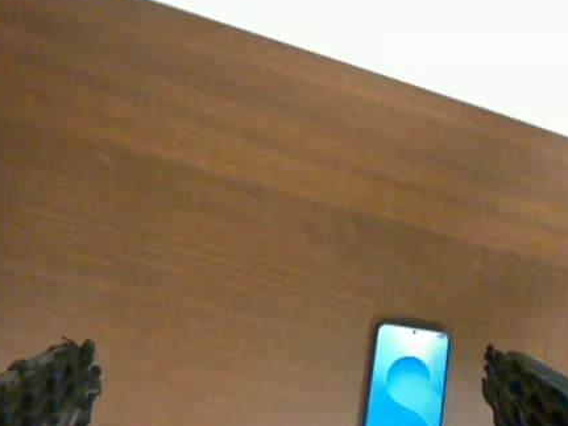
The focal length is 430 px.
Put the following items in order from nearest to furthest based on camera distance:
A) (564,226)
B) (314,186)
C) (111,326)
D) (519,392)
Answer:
1. (519,392)
2. (111,326)
3. (314,186)
4. (564,226)

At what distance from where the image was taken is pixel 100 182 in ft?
1.29

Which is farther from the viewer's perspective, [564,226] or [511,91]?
[564,226]

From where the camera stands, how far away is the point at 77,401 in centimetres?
9.0

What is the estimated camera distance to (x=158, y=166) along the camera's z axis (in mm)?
405

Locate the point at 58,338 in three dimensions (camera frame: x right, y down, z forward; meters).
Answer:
(-0.192, 0.107, 0.369)

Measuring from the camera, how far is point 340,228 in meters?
0.42

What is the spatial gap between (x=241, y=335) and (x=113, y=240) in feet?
0.47

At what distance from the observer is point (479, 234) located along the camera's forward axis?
1.459ft

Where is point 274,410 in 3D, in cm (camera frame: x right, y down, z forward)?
(-0.8, 18.0, 38.6)

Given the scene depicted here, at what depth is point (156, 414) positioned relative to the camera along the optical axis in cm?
37.0

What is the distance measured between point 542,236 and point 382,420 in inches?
10.32

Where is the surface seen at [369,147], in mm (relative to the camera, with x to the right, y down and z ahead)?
(89, -68, 441)

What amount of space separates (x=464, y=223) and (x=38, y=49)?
0.45 meters

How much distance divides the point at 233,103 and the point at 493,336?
0.35 m

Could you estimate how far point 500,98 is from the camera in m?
0.44

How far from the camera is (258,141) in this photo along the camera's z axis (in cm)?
42.4

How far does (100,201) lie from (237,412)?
226 mm

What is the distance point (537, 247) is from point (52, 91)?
1.685ft

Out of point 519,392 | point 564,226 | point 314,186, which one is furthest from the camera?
point 564,226

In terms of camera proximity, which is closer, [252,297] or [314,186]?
[252,297]

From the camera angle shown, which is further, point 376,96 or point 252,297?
point 376,96

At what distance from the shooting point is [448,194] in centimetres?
44.6
